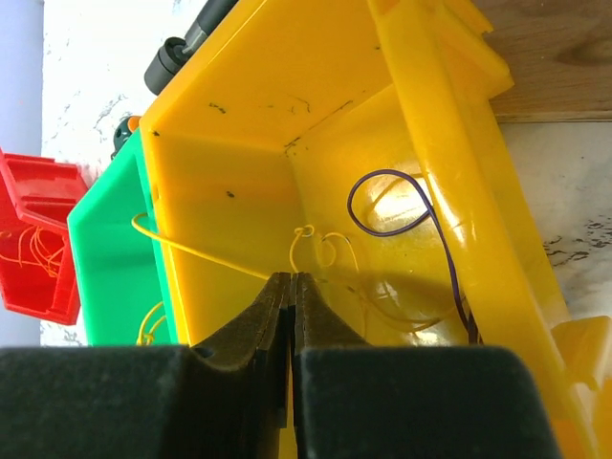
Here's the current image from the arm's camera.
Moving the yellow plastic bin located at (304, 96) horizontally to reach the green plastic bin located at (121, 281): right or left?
left
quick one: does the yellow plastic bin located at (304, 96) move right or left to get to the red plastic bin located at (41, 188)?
left
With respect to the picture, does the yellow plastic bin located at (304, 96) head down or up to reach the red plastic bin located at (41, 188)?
down
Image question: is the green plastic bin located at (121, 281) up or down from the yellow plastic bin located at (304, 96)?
down
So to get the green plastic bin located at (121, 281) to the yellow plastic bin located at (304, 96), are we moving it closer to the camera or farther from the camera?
closer
